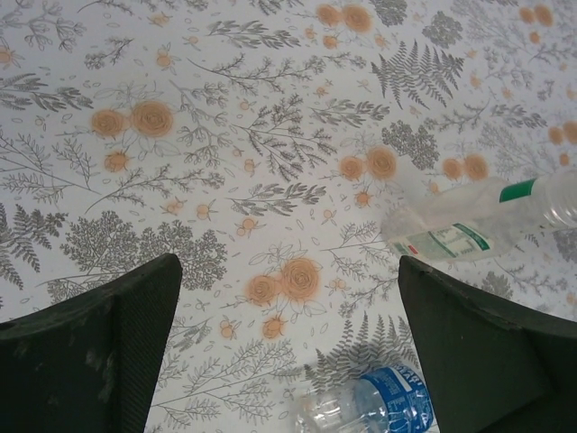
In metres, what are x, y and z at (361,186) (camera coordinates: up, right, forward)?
(0.036, 0.089, 0.412)

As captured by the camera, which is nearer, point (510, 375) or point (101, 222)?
point (510, 375)

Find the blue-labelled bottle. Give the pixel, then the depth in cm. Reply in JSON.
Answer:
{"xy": [374, 406], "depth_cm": 32.3}

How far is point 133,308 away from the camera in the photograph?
105 millimetres

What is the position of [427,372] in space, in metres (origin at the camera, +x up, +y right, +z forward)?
(-0.052, 0.048, 0.119)

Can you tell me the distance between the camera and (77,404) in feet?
0.26

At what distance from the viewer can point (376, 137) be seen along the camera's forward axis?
0.43 metres

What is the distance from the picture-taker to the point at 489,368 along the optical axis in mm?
83

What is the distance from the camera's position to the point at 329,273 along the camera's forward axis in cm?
38.1

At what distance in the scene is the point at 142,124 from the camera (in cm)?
34.9

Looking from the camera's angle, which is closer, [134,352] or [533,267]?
[134,352]

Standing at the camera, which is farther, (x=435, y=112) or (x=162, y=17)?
(x=435, y=112)

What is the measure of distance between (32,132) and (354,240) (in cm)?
33.4

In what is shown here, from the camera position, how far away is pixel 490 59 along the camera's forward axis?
51.7cm

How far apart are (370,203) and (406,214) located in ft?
0.15

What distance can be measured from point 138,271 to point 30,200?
26.1cm

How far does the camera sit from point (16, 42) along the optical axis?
32.7 cm

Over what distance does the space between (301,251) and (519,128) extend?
389 millimetres
